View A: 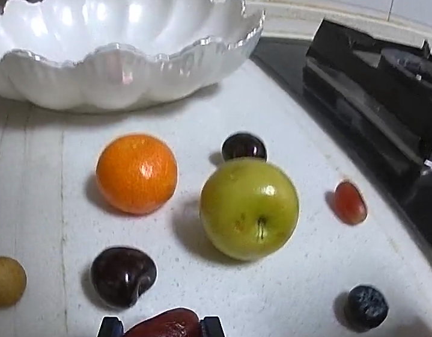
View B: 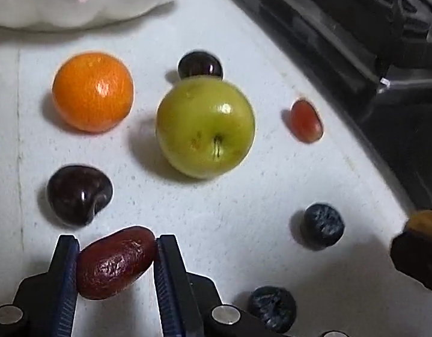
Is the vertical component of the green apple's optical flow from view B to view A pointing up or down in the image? Down.
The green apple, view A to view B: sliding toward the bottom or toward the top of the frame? Toward the top.
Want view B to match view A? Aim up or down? Up.
